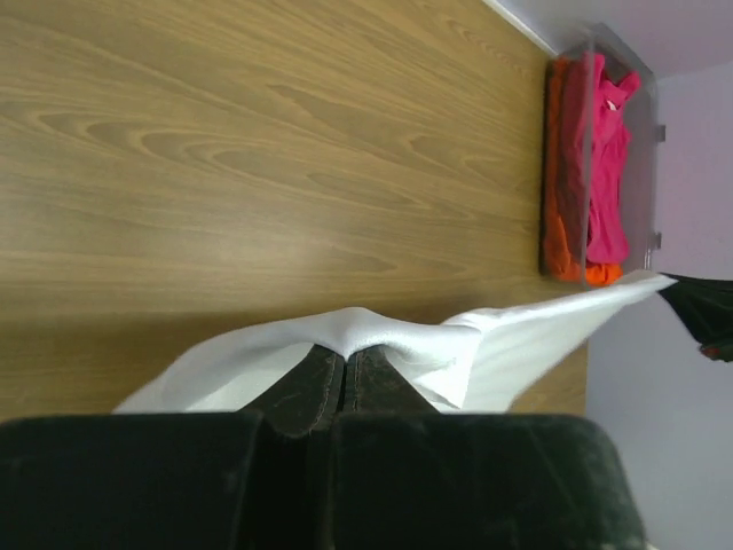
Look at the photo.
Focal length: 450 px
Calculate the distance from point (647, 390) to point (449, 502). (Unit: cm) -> Best guess: 100.9 centimetres.
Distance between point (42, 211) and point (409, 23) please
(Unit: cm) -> ~43.7 centimetres
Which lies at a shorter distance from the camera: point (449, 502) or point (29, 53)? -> I'd say point (449, 502).
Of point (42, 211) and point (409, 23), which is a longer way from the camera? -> Point (409, 23), I'd say.
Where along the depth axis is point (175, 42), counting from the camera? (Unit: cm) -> I'd estimate 35.3 centimetres.
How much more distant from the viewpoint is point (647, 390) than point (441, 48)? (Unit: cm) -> Close to 29.4 centimetres.
